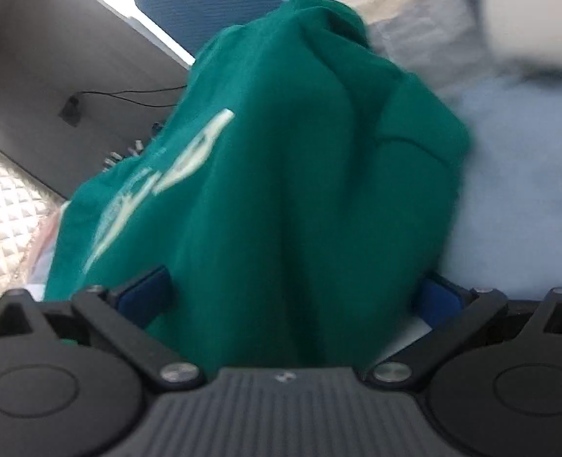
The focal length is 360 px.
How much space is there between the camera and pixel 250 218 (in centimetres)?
12.1

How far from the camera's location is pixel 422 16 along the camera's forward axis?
0.771ft

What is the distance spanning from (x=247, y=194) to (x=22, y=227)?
3.595 feet

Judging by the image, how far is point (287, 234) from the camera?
12.5 cm

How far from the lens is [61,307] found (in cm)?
8.1

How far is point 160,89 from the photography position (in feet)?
4.00

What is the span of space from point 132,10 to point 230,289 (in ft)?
4.35

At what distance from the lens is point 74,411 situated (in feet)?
0.15

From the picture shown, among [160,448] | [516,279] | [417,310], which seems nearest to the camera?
[160,448]

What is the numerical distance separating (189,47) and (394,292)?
1227mm

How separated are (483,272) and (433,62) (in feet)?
0.51

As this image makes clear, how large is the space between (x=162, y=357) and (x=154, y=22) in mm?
1283

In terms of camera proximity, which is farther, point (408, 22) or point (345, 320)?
point (408, 22)

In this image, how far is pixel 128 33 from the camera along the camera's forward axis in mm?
1046

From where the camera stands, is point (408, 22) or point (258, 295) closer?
point (258, 295)

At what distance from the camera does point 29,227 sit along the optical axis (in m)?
0.92

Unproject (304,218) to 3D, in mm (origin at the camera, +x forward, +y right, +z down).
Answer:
(126, 8, -3)

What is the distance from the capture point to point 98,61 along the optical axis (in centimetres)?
111.8

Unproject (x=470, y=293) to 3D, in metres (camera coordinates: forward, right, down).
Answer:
(0.095, 0.055, 0.020)

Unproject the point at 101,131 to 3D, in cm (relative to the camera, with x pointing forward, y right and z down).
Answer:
(131.1, -73.4, -37.7)

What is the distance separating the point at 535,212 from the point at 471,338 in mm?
56

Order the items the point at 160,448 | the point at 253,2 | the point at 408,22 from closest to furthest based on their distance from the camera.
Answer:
the point at 160,448 < the point at 408,22 < the point at 253,2
